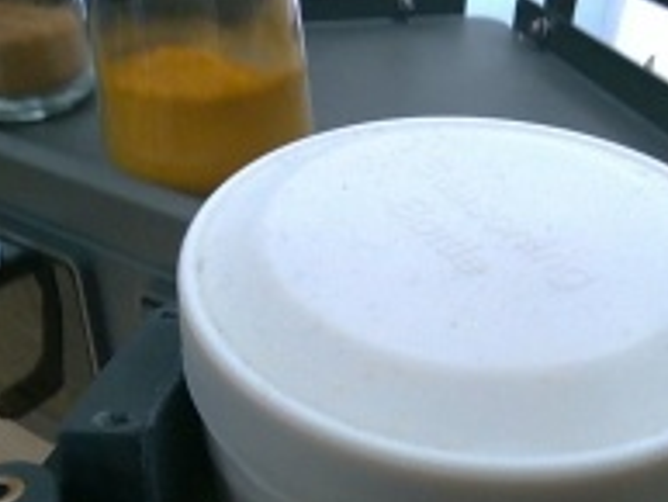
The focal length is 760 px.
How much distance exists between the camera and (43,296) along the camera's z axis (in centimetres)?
24.7

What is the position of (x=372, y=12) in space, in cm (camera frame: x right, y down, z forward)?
(2.2, -13.0, 41.8)

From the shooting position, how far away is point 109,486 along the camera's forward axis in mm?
66

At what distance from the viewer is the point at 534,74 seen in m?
0.35

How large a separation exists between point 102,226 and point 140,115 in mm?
33

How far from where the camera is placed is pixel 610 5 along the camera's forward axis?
5.383ft

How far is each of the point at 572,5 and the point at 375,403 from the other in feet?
1.20

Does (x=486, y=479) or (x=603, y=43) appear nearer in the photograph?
(x=486, y=479)

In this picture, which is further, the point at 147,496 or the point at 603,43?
the point at 603,43

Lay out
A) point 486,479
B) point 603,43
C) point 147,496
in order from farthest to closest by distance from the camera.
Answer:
1. point 603,43
2. point 147,496
3. point 486,479

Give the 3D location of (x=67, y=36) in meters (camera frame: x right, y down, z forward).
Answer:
(-0.099, -0.079, 0.292)

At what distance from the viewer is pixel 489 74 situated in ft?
1.15

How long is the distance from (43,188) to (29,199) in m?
0.01

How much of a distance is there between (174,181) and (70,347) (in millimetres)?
73

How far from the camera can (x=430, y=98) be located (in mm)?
326

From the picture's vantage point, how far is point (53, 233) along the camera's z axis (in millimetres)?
234

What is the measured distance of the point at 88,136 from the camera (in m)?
0.29
